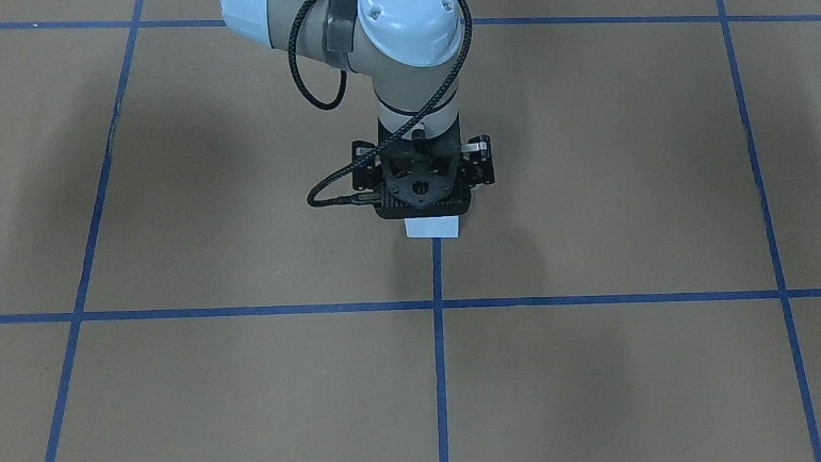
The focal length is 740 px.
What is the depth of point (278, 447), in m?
0.76
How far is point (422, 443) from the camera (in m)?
0.78
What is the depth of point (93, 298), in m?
0.82
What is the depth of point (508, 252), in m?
0.86
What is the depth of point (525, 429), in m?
0.78
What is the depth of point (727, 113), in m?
0.96
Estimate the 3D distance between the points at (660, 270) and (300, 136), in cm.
46.9
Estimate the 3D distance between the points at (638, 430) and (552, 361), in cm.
11.6
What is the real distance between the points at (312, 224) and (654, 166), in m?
0.43
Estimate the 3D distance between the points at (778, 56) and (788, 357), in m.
0.42
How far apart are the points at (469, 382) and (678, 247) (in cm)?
29.9
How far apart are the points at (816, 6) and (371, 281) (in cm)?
73.2
